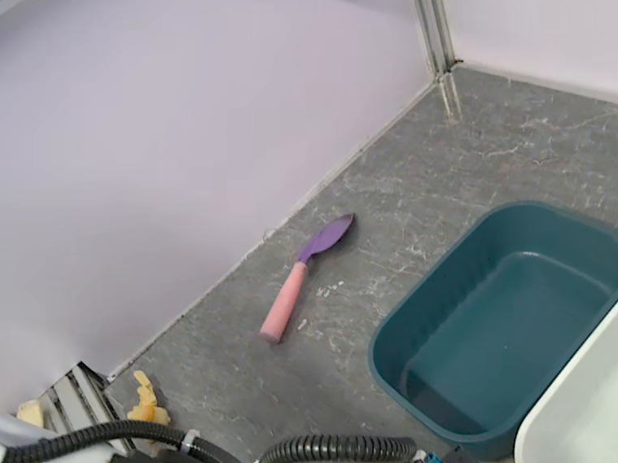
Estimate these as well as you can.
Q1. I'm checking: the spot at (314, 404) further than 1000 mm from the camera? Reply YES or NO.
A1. NO

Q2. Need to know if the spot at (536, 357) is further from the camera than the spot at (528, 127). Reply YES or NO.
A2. NO

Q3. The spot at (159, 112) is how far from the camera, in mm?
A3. 731 mm

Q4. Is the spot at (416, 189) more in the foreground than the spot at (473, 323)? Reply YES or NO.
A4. NO

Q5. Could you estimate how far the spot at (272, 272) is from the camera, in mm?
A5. 751 mm

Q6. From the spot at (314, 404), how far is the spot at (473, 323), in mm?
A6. 187 mm

